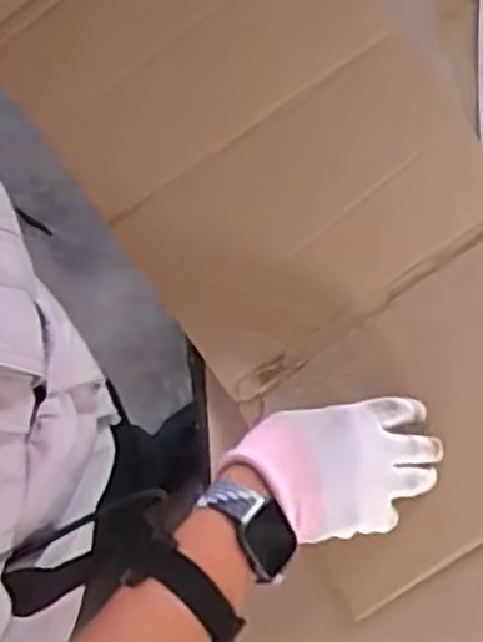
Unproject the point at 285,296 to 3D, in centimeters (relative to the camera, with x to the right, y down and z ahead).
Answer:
(3.6, -2.1, 66.7)

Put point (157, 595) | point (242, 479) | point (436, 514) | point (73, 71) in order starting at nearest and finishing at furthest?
1. point (157, 595)
2. point (242, 479)
3. point (436, 514)
4. point (73, 71)

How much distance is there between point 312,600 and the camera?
0.630m

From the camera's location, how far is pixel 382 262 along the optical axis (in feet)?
2.201

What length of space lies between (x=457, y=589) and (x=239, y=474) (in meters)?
0.211

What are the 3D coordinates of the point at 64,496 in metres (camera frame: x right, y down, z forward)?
(-0.102, 0.101, 0.504)

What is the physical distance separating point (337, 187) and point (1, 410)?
1.206 feet

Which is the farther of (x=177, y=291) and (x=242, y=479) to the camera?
(x=177, y=291)

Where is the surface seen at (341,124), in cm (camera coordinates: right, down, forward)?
(8.1, -16.1, 65.2)

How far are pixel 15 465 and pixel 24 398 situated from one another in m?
0.030

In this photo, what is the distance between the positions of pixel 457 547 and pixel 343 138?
0.333 m

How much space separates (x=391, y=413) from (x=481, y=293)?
14.5cm

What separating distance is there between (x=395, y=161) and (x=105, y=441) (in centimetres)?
32.1

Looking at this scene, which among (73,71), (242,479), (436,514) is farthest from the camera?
(73,71)

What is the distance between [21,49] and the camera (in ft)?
2.468

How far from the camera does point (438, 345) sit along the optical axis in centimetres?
66.8

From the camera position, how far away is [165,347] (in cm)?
159.1

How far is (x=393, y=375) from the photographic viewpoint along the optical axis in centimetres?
66.4

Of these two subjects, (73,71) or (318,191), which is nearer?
(318,191)

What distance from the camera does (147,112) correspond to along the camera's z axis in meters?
0.789

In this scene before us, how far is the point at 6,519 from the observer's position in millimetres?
374

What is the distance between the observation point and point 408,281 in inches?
26.49
